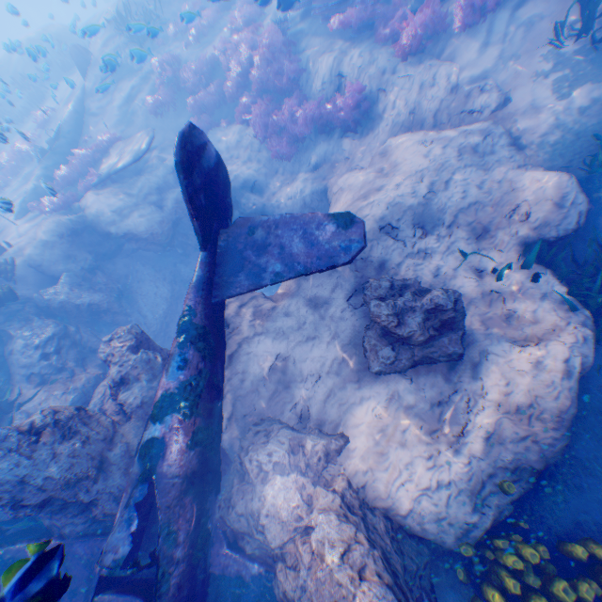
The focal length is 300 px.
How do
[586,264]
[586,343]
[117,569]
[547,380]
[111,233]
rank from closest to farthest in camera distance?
[117,569] < [547,380] < [586,343] < [586,264] < [111,233]

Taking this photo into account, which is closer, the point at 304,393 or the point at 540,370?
the point at 540,370

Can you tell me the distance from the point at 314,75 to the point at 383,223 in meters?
7.92

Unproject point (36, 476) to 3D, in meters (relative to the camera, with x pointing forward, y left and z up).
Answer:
(4.03, 3.55, -2.35)

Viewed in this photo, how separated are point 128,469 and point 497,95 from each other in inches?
417

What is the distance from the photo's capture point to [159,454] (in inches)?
148

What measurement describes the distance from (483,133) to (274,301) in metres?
5.92

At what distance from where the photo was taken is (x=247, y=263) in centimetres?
491

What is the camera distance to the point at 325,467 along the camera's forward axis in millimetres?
4230

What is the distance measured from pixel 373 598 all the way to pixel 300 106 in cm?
1239

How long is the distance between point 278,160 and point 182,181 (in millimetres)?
7856

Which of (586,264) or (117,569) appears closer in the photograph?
(117,569)

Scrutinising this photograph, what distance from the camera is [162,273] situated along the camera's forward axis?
44.4ft

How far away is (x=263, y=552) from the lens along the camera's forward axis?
170 inches

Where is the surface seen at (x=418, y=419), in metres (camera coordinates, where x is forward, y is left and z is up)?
(4.29, -1.67, -1.69)

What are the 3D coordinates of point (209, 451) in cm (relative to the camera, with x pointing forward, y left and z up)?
(423, 129, -211)

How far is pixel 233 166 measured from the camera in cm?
1189

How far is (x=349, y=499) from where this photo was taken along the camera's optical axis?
3.79 metres

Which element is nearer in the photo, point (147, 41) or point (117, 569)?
point (117, 569)

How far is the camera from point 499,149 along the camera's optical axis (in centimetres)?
655

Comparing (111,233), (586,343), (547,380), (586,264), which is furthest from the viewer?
(111,233)

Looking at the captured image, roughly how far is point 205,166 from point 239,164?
742cm

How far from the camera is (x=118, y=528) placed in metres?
3.33
